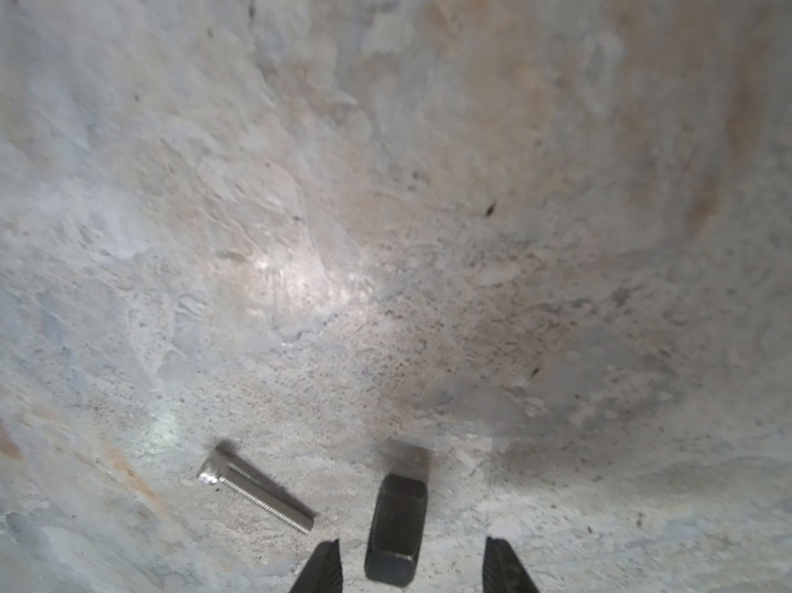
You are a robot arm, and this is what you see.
Q1. Looking at this image, is the black nut placed to the right or the left of the thin silver screw?
A1. Right

Q2. Check this for me: is the black nut wider than 3 centimetres?
A2. No

